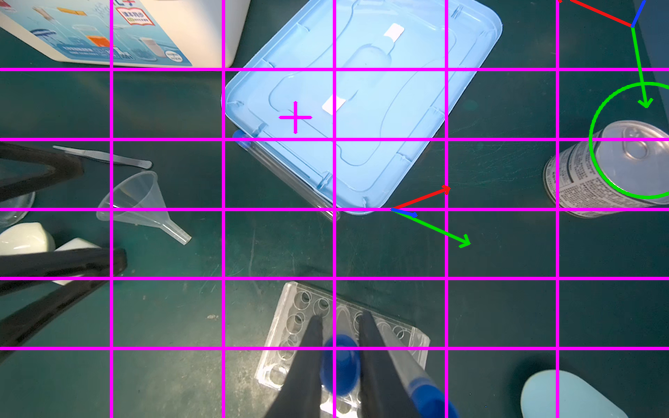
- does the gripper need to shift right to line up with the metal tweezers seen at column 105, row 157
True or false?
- False.
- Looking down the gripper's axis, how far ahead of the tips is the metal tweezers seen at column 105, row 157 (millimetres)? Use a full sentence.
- Ignoring sideways offset, the metal tweezers seen at column 105, row 157 are ahead of the fingertips along the tool axis by 219 mm.
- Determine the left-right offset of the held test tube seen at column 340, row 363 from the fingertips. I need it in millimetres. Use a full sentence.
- Taken left-right from the claw, the held test tube seen at column 340, row 363 is located 2 mm to the right.
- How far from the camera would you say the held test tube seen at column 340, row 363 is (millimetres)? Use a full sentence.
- In camera coordinates, the held test tube seen at column 340, row 363 has a depth of 78 mm.
